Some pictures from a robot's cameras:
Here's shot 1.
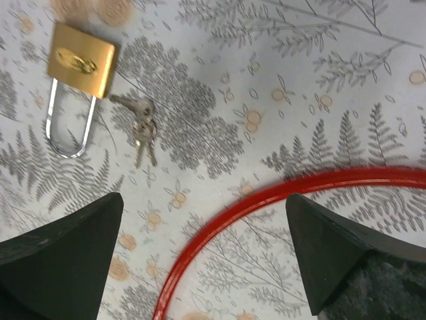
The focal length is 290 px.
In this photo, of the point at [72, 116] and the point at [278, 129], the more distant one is the point at [72, 116].
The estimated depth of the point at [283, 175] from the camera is 9.0 inches.
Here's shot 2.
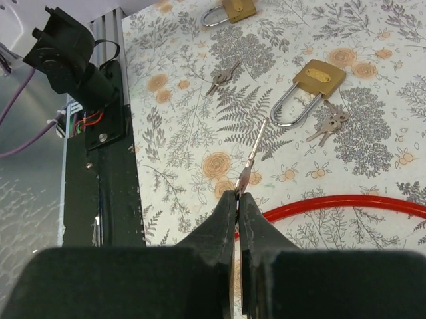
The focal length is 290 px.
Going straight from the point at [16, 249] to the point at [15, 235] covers 1.0 inches.
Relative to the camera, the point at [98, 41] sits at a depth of 25.2 inches.
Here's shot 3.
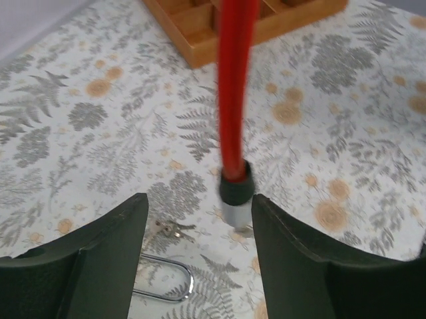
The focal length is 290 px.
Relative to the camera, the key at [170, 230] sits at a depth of 14.3 inches.
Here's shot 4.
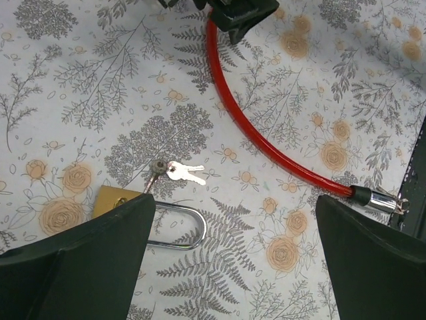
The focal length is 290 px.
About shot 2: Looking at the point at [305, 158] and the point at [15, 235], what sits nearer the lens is the point at [305, 158].
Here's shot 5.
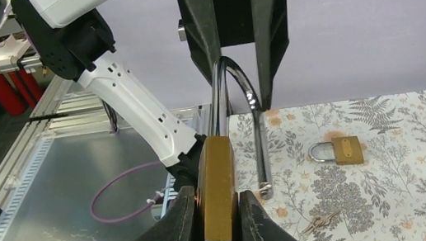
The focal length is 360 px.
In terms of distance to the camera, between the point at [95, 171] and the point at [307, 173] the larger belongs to the point at [95, 171].
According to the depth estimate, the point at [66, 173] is 32.6 inches from the camera.
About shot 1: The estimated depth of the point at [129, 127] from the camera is 9.9 inches.
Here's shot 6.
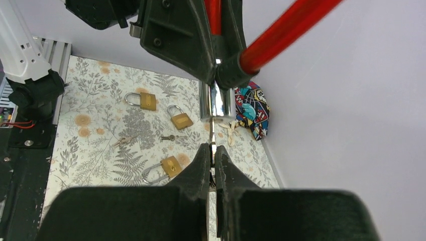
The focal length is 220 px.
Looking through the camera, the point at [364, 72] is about 24.6 inches away.
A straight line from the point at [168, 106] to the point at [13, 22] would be 18.0 inches long.
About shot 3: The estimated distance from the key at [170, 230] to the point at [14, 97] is 14.0 inches.
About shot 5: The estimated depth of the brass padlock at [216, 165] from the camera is 4.9 inches.
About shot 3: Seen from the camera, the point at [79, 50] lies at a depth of 20.5 inches.
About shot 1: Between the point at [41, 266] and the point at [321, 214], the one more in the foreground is the point at [41, 266].
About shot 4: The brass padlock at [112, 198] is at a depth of 11.7 inches.
